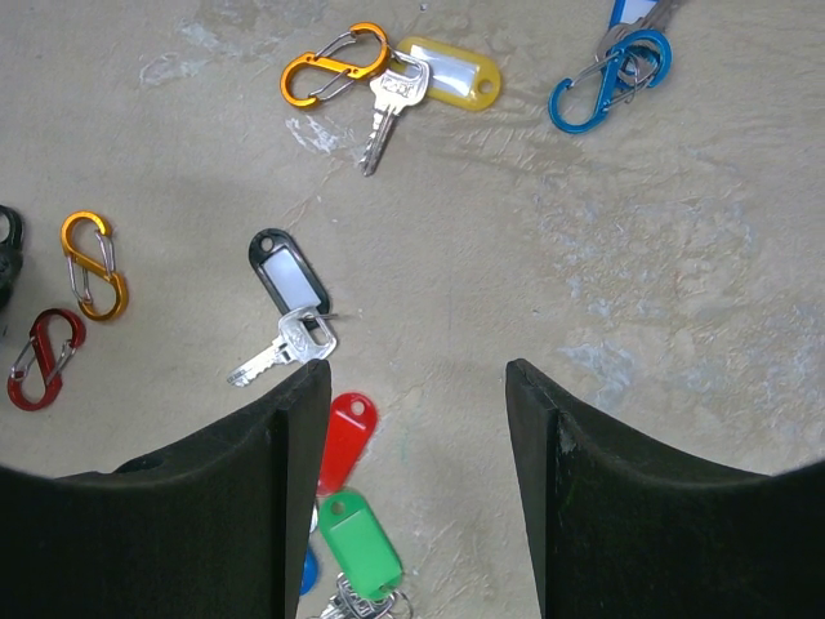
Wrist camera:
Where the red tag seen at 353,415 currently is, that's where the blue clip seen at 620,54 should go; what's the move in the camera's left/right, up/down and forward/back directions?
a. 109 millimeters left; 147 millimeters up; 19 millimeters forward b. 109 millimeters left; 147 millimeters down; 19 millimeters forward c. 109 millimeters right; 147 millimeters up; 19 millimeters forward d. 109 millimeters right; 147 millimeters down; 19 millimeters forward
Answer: b
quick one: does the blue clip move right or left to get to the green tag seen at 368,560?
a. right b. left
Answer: b
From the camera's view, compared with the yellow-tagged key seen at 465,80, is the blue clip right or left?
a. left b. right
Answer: b
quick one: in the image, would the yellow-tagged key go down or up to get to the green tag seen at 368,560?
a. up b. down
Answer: b
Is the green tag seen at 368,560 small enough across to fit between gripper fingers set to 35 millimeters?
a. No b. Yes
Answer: b
